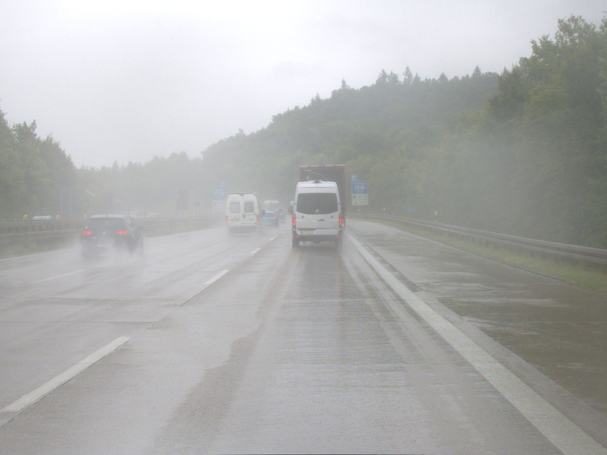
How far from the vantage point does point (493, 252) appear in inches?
1672

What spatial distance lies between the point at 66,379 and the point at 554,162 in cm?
4602

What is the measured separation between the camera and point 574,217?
164 ft

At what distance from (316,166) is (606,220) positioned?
27332 mm

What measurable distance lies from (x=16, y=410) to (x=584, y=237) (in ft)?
127

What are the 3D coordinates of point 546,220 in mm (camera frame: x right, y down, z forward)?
(10952, -299, 58414)

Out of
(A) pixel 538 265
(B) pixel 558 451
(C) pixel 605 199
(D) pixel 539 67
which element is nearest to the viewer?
(B) pixel 558 451

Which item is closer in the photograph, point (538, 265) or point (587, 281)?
point (587, 281)

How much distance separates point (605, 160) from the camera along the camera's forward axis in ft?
151

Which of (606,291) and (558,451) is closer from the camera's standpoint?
(558,451)

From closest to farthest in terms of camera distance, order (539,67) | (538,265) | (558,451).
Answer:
(558,451)
(538,265)
(539,67)

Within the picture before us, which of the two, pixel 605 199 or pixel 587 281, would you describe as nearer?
pixel 587 281

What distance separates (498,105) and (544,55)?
6181mm

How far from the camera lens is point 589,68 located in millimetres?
45643

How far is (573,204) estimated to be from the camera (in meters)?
54.5

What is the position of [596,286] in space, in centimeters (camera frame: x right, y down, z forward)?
(584, 117, 2588)

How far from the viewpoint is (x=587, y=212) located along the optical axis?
49655 mm

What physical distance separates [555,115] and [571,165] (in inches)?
120

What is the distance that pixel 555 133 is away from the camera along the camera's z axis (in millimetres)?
58888

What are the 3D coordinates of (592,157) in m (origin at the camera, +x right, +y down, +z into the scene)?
(10.32, -2.50, 46.24)

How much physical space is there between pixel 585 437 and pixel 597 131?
4118 cm

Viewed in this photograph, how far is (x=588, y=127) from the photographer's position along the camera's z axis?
49521mm

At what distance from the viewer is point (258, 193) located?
7367cm
